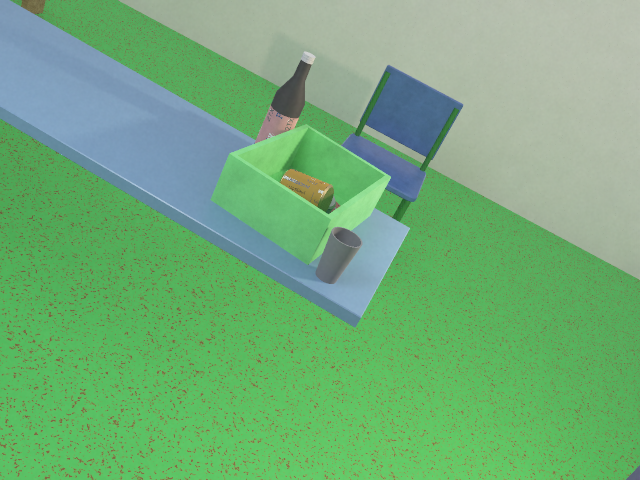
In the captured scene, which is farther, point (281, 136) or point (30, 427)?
point (30, 427)

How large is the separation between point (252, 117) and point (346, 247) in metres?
3.19

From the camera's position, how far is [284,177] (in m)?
1.56

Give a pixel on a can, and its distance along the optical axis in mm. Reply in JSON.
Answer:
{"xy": [309, 188], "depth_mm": 1537}

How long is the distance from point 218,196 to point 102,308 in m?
1.14

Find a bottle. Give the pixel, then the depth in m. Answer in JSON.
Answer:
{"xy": [287, 102], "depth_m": 1.672}

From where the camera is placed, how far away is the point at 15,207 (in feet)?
8.87

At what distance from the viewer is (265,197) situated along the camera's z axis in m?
1.46

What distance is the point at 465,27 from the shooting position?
463.0cm

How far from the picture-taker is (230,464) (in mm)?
2128

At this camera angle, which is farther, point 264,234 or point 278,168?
point 278,168

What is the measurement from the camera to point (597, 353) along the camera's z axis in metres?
3.77

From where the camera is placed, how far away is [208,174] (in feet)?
5.29

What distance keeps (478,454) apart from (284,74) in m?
3.27

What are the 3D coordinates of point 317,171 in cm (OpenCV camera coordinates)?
(-0.6, -17.7, 180.6)

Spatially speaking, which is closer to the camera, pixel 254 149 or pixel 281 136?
pixel 254 149

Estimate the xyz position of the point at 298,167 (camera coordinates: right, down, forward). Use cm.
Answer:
(-5.6, -18.9, 182.5)

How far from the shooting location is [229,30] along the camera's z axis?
5.06 m

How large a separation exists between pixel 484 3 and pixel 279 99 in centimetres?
331.6
